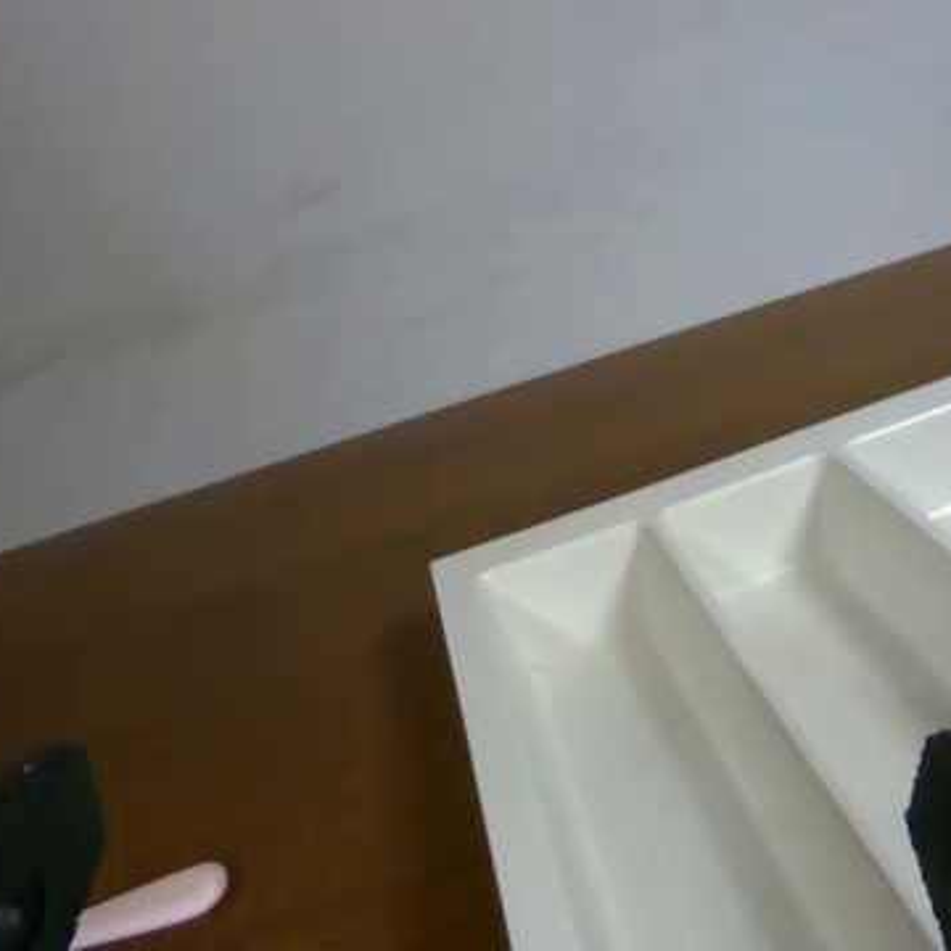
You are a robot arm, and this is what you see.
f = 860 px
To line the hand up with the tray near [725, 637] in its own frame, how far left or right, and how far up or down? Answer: 2.9 inches right, 4.3 inches down
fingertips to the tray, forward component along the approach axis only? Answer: 6.8 inches
